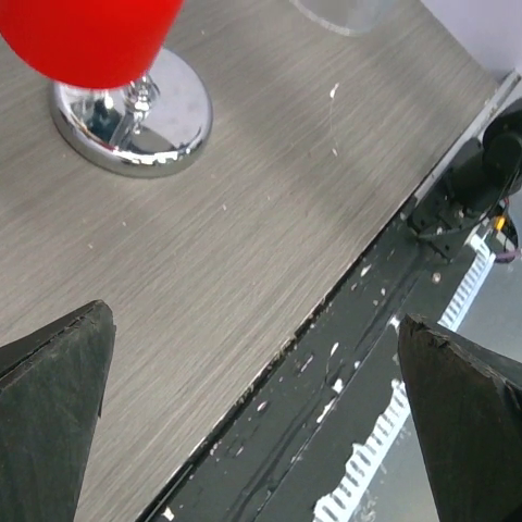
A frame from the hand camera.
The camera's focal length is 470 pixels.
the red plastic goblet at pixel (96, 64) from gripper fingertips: 6.1 inches
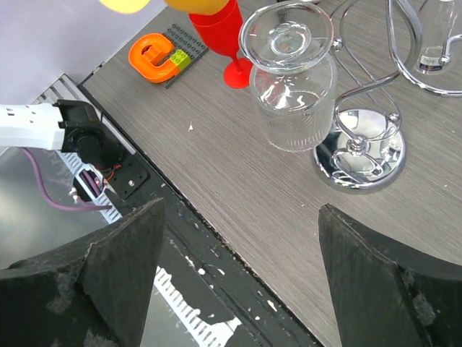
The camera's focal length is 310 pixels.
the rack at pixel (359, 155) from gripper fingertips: 15.2 inches
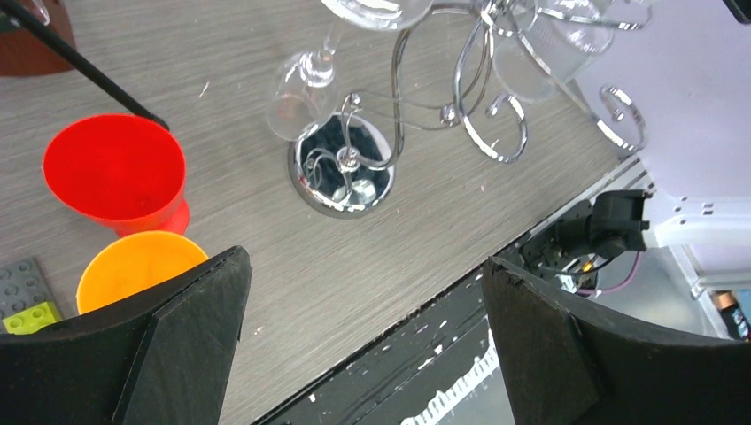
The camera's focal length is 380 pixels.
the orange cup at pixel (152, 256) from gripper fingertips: 9.0 inches
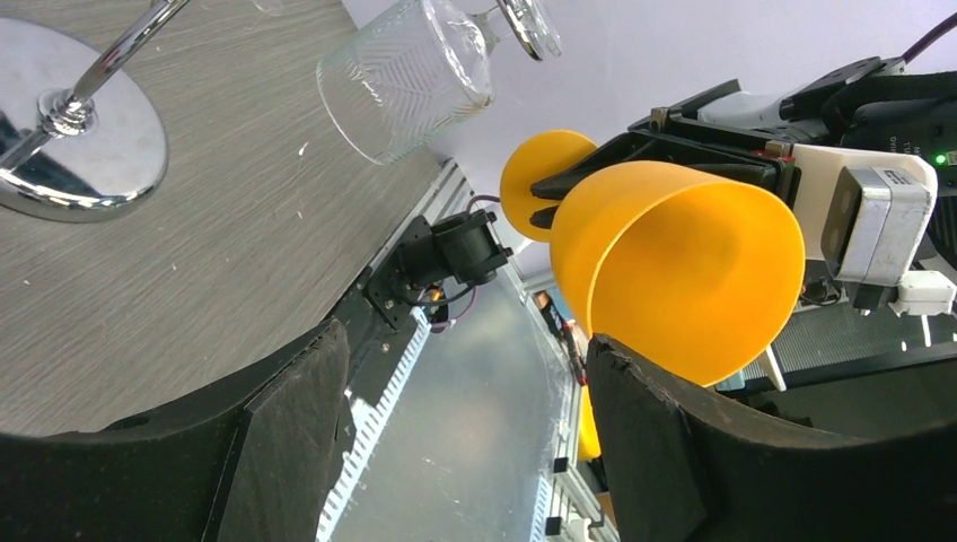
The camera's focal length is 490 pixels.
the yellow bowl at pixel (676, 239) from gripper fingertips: 5.0 inches
